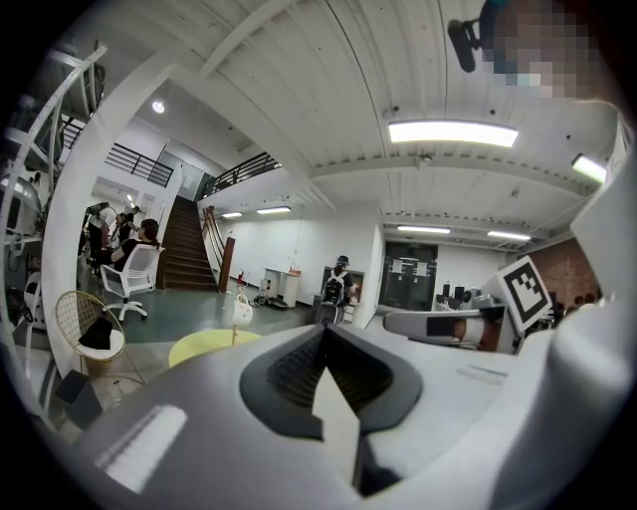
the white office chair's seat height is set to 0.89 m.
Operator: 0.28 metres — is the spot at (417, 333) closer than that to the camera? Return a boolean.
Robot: True
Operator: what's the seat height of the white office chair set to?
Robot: The white office chair's seat height is set to 0.89 m.
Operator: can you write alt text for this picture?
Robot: A fisheye view of a big white room with a staircase, chairs, long ceiling lights and a few people in the background.
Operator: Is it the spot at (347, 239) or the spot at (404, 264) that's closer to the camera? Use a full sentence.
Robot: Between the spot at (347, 239) and the spot at (404, 264), the lens is nearest to the spot at (347, 239).
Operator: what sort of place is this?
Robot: a large indoor workspace or lab
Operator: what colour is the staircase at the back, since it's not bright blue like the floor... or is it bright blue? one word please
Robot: brown
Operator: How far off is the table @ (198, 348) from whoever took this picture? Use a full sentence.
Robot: In this image, the depth of the table @ (198, 348) is roughly 0.54 metres.
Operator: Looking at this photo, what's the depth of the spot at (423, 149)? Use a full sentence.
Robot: The camera depth at the spot at (423, 149) is 1.47 metres.
